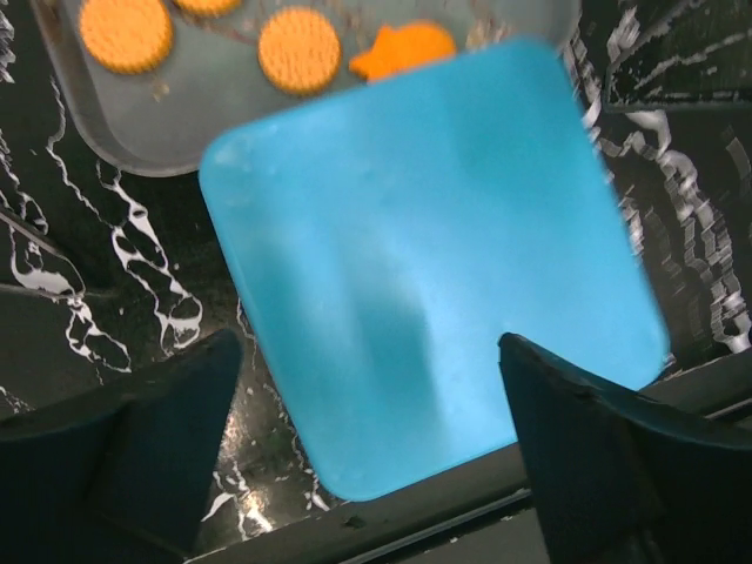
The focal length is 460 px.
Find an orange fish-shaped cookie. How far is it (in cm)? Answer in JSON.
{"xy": [401, 49], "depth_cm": 26.4}
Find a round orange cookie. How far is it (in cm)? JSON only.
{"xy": [299, 41], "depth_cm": 26.1}
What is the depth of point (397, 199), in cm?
21.1
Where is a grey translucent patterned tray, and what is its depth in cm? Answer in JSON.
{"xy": [149, 123], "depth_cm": 26.1}
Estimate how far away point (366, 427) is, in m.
0.21
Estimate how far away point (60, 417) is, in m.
0.08
